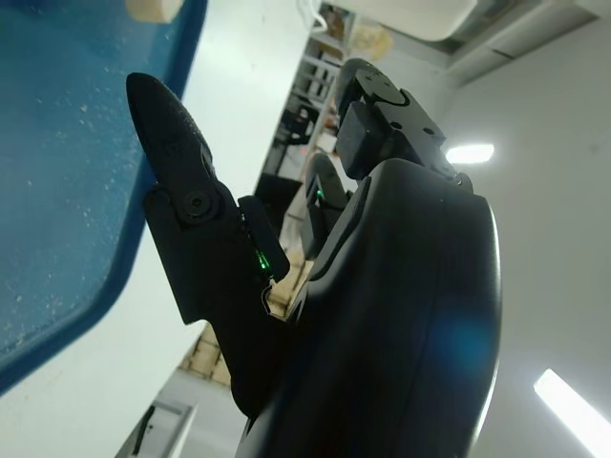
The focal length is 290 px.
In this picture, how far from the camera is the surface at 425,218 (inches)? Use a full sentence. The range from the camera to the surface at 425,218 is 2.5 in.
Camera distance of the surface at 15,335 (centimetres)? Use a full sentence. From where the picture was taken, the surface at 15,335 is about 14.0 cm away.
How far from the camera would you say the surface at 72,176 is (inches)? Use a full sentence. Looking through the camera, the surface at 72,176 is about 5.4 in away.
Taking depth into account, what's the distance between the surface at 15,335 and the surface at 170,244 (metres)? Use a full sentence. As the crow flies, the surface at 15,335 to the surface at 170,244 is 0.140 m.
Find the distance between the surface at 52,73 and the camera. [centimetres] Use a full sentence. Relative to the camera, the surface at 52,73 sits at a depth of 10.7 cm.
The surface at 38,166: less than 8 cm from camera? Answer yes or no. no
